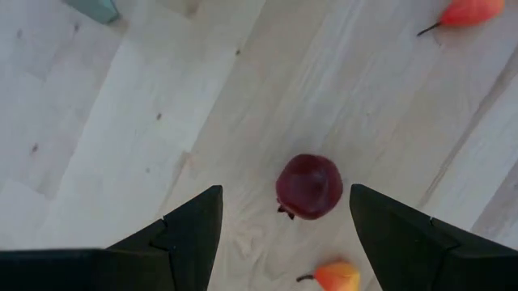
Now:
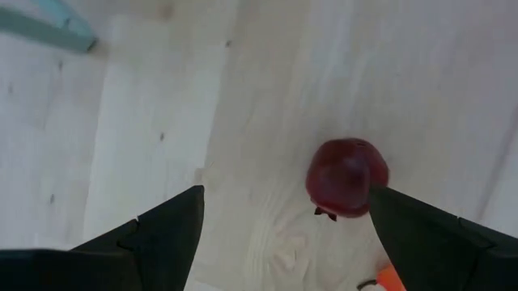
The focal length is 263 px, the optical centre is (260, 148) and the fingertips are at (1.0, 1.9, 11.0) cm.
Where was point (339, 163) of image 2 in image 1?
[307, 174]
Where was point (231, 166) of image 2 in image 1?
[214, 156]
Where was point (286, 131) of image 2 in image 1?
[269, 137]
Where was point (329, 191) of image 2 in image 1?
[294, 194]
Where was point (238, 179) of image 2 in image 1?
[218, 169]
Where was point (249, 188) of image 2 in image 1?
[225, 179]
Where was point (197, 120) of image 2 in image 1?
[194, 110]
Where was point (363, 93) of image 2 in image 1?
[338, 121]
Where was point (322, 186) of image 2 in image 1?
[289, 189]
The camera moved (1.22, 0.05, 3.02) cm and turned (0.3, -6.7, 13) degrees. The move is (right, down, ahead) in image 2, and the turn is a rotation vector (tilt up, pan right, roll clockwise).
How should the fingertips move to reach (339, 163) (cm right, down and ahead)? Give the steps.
Same point in image 1: (307, 174)
Lens distortion: small
Without the rotation = (307, 174) rotated by (-0.3, 6.7, -13) degrees = (344, 161)
Disparity in x = 344 - 339 = 5 px, too small to triangulate
Depth ≈ 15.1 cm
Right of the camera = (x - centre x) × depth / focal length = (339 - 260) × 15.1 / 263 = 4.5 cm
Down from the camera = (y - centre y) × depth / focal length = (163 - 148) × 15.1 / 263 = 0.9 cm
From the fingertips = (right, down, depth) - fingertips = (4.5, 0.9, 15.1) - (1.0, 1.9, 11.0) = (3.5, -1.0, 4.1) cm
Would the fingertips close on that exact spot? no
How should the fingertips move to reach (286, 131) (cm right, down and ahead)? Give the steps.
Same point in image 1: (269, 137)
Lens distortion: small
Without the rotation = (269, 137) rotated by (-0.3, 6.7, -13) degrees = (297, 133)
Disparity in x = 297 - 286 = 11 px
Pixels from centre = 297 - 260 = 37 px
Depth = (focal length × move right - pixels from centre × move ahead) / disparity = (263 × 1.22 - 37 × 3.02) / 11 = (320.86 - 111.74) / 11 = 209.12 / 11 = 19.0 cm
Right of the camera = (x - centre x) × depth / focal length = (286 - 260) × 19.0 / 263 = 1.9 cm
Down from the camera = (y - centre y) × depth / focal length = (131 - 148) × 19.0 / 263 = -1.2 cm
From the fingertips = (right, down, depth) - fingertips = (1.9, -1.2, 19.0) - (1.0, 1.9, 11.0) = (0.9, -3.1, 8.0) cm
Would the fingertips close on that exact spot? no
